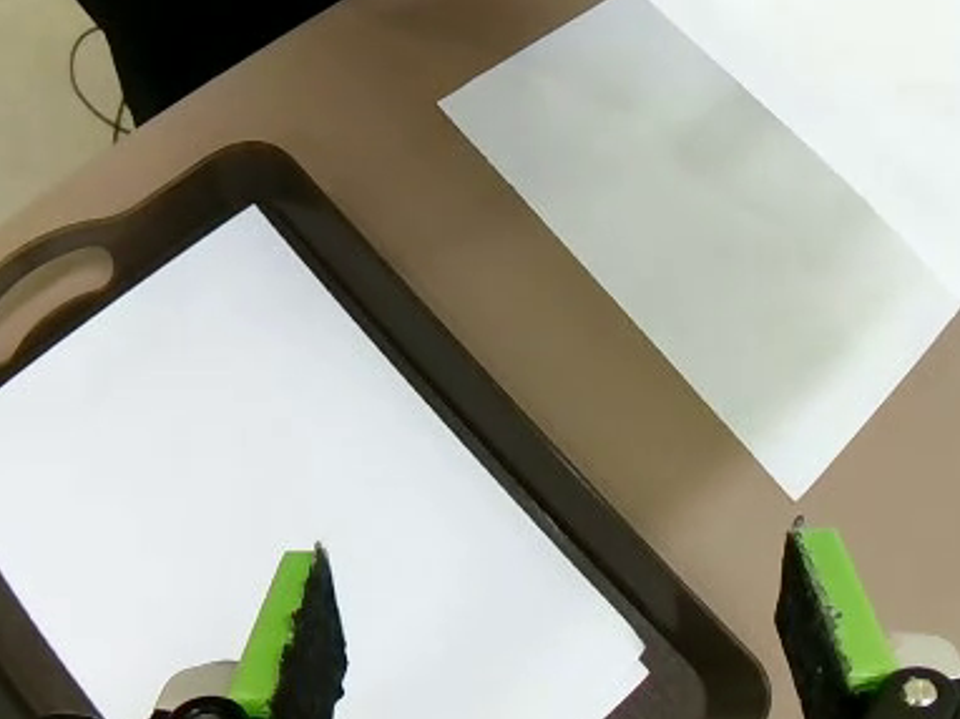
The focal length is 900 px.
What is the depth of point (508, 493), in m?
0.431
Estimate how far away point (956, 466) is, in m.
0.495
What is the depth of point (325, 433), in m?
0.422
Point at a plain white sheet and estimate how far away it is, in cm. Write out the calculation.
Pixel: (772, 287)
Edges: (548, 36), (879, 404)
Apparent size = √((879 − 548)² + (404 − 36)²) = 495 px
True size ≈ 29.5 cm
Distance from the camera = focal length × true size / apparent size = 900 × 29.5 / 495 = 53.6 cm
